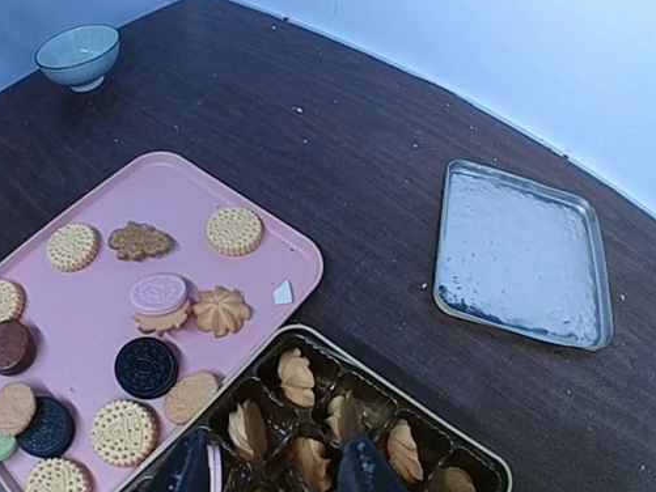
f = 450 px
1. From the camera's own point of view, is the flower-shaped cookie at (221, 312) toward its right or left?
left
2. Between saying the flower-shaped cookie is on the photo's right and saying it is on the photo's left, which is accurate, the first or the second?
the second
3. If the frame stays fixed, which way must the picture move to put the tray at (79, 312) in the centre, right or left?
right
